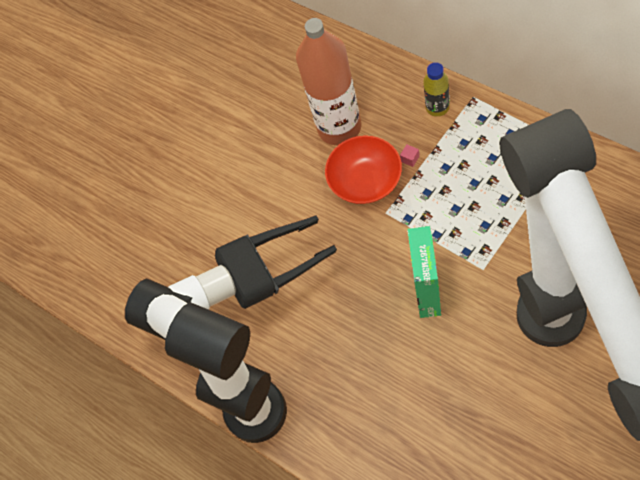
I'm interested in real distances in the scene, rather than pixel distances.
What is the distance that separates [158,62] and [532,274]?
36.81 inches

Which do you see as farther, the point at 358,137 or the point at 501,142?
the point at 358,137

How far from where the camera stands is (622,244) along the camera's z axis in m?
1.54

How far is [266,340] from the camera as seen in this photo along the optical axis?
5.157 feet

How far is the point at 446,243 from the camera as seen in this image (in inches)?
62.84

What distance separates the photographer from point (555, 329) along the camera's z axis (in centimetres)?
146.4

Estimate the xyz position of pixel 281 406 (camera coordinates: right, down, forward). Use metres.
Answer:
(-0.064, 0.278, 1.481)

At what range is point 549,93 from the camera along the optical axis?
79.63 inches

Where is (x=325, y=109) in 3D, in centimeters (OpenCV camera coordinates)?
(1.0, -23.6, 160.5)

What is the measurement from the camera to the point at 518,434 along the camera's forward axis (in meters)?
1.44

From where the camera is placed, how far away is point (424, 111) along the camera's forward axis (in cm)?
172.0

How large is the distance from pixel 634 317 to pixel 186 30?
1.16 meters

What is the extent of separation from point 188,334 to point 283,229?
1.233 ft

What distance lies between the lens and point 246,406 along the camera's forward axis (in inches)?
52.03

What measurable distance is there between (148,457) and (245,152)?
964mm

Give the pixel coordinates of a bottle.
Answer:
[436,90]

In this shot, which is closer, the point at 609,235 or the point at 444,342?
the point at 609,235
